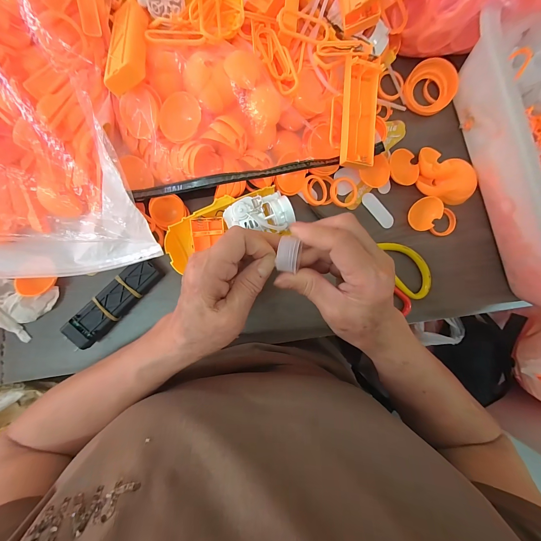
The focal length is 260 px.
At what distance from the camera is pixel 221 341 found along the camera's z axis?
183 mm

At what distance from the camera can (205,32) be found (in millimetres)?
229

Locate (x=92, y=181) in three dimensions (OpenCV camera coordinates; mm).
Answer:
(-182, -92, 262)

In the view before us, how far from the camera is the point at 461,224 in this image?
32.3 cm

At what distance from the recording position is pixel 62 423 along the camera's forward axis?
0.213 meters

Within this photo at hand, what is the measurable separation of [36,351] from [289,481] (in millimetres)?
307

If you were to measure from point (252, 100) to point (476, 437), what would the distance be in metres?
0.376

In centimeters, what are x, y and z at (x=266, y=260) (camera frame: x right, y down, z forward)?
(-0.3, -0.7, 19.4)

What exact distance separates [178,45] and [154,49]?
0.022 metres

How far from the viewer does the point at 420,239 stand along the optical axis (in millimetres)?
320

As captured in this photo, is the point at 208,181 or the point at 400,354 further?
the point at 208,181

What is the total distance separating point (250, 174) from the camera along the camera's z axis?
249mm

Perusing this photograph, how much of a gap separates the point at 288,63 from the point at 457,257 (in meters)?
0.297

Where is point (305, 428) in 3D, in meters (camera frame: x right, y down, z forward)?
(0.025, 0.110, 0.179)

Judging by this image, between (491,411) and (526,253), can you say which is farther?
(491,411)

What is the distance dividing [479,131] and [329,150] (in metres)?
0.186

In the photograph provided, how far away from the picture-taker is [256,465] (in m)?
0.156

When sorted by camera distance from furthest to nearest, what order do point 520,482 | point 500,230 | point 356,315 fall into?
1. point 500,230
2. point 520,482
3. point 356,315

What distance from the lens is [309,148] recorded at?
0.910ft

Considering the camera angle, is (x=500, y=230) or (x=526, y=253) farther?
(x=500, y=230)

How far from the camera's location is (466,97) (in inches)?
11.74

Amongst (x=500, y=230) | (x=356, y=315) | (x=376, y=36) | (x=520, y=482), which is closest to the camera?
(x=356, y=315)
